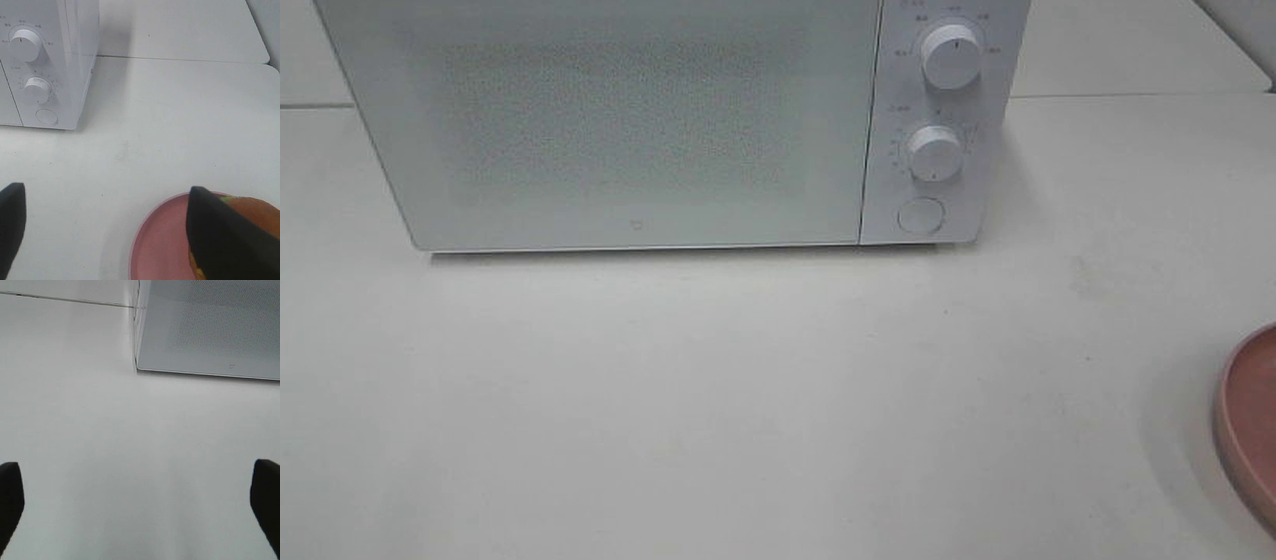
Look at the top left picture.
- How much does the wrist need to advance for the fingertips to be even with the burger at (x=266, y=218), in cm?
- 13.4cm more.
